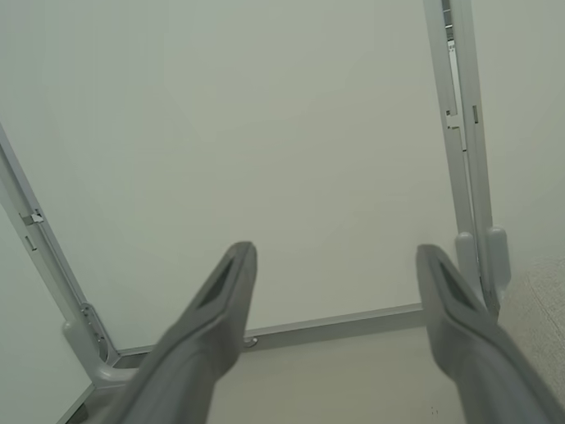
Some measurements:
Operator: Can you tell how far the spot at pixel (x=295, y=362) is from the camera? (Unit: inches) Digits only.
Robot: 37.9
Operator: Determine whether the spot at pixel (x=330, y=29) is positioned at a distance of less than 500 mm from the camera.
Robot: No.
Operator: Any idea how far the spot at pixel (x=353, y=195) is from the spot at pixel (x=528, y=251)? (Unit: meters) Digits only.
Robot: 0.394
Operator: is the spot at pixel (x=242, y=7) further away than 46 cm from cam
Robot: Yes.
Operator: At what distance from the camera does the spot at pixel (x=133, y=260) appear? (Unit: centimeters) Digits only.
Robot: 101.7
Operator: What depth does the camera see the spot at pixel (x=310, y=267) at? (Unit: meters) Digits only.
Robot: 0.933
